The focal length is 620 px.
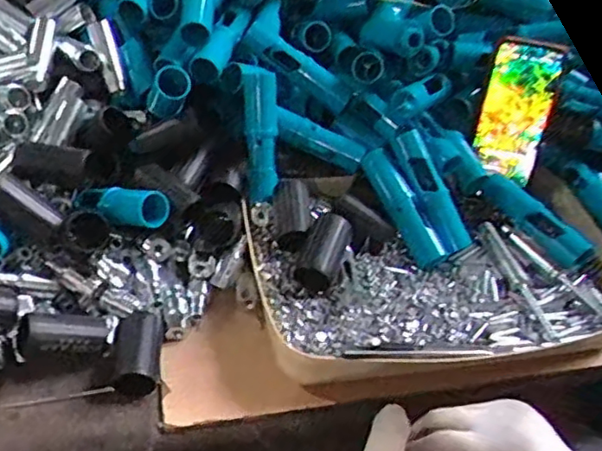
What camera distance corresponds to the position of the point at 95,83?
0.601 metres

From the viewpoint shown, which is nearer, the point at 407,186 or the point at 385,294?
the point at 385,294

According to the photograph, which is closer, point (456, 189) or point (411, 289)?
point (411, 289)

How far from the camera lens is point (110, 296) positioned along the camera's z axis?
0.529 meters

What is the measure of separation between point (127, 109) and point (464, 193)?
34.3cm

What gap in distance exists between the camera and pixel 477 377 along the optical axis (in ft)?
1.683

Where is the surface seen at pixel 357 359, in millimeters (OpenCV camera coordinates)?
(43, 101, 467)

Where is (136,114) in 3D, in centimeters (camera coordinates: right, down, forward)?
(-15.9, -10.7, 60.2)

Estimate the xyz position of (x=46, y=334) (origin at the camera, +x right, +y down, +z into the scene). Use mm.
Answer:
(-193, 83, 473)

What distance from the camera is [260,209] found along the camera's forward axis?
23.04 inches

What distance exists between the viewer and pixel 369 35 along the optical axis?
61.8 centimetres

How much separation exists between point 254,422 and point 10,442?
181mm

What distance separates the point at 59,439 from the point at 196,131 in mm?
285

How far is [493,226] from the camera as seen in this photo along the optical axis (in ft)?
1.945

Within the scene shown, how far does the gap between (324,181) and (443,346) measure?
0.210 meters

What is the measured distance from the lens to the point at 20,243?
0.530 meters

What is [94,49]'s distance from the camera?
1.967ft

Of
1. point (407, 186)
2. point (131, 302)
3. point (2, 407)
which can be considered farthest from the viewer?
point (407, 186)

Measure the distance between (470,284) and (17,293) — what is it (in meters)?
0.385

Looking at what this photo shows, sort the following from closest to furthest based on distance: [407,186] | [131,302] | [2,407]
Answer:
[2,407], [131,302], [407,186]

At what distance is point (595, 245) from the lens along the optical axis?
56.0 cm

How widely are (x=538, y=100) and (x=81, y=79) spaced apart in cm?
44.9

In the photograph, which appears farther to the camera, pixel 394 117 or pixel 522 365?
pixel 394 117
